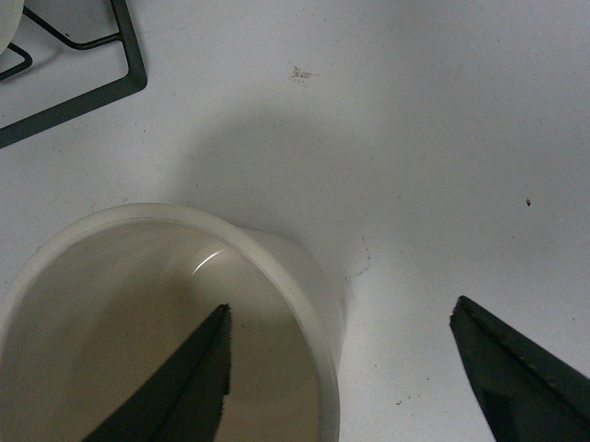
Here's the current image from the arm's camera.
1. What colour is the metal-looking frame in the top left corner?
Dark green or black
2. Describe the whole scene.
A smooth, cream-coloured container with a round rim fills much of the lower left, and one dark gripper finger reaches over its opening while another is at the lower right. The light grey-white surface around it has a few small marks and specks. Part of a dark frame shows in the top left corner.
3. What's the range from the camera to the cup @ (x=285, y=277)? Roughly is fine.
Estimated at 9 centimeters.
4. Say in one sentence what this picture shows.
A close view from above of a pale, round, open container on a light surface, with dark gripper fingers at the bottom of the picture.
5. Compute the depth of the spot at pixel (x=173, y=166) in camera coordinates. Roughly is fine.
It's roughly 18 centimeters from the lens.
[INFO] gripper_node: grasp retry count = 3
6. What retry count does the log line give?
3
